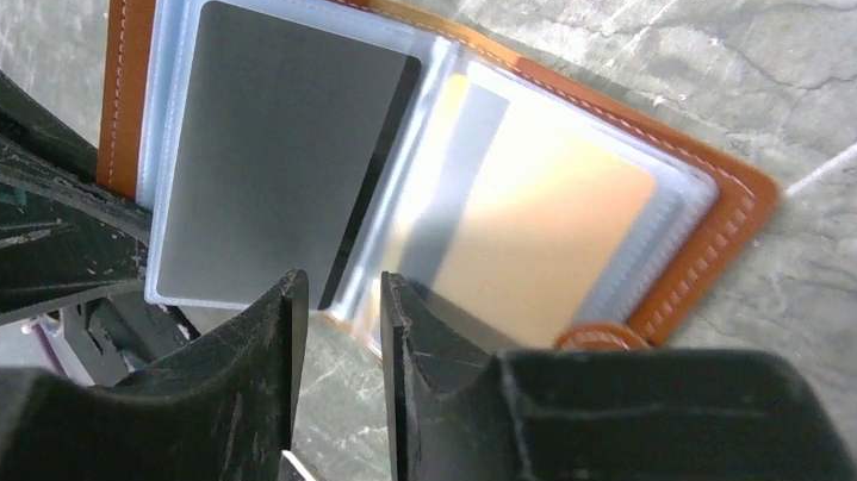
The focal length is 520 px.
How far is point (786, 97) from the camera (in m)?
0.092
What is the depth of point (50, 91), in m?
0.327
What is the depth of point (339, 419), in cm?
19.6
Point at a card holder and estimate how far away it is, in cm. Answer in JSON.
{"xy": [341, 142], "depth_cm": 13.5}
